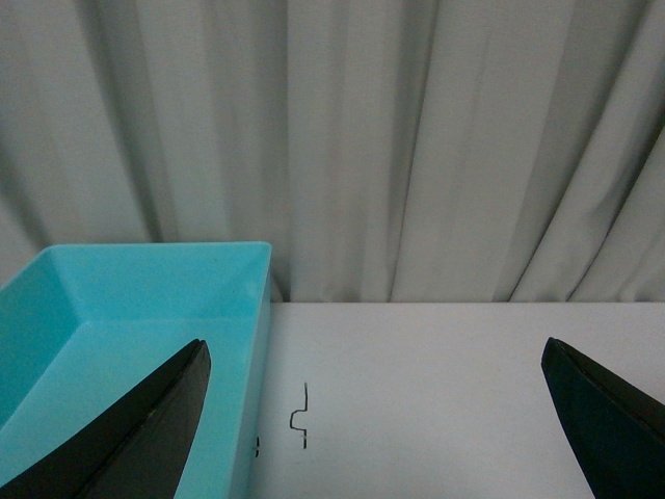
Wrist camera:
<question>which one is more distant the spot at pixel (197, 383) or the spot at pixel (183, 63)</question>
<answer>the spot at pixel (183, 63)</answer>
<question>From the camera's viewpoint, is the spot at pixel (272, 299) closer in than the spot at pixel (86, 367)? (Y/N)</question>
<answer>N</answer>
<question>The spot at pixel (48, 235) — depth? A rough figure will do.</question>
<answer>19 in</answer>
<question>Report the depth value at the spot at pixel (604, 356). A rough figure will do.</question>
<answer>18 in</answer>
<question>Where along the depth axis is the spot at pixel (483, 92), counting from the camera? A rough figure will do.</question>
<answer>15 in</answer>
